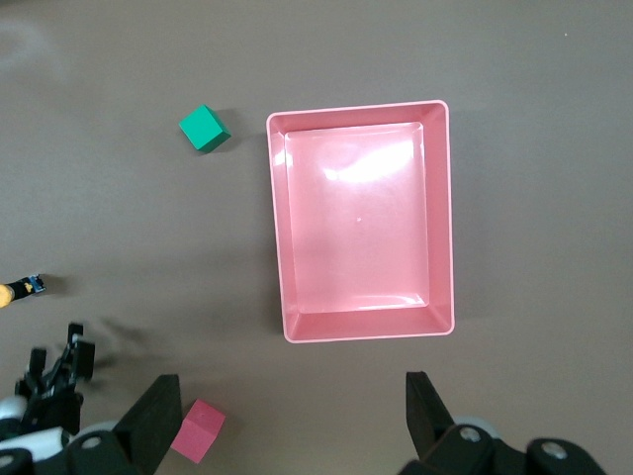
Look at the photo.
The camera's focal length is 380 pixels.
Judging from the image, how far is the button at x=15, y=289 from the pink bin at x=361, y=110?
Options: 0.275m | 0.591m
0.591m
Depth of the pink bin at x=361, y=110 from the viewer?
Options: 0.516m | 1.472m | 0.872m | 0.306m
0.516m
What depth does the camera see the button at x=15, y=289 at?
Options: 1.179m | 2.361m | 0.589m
0.589m
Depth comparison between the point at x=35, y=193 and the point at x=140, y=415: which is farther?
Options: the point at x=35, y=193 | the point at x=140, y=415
the point at x=35, y=193
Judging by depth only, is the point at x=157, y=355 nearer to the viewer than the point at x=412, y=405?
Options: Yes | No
No
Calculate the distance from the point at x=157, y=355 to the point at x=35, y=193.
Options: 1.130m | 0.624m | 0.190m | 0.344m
0.344m
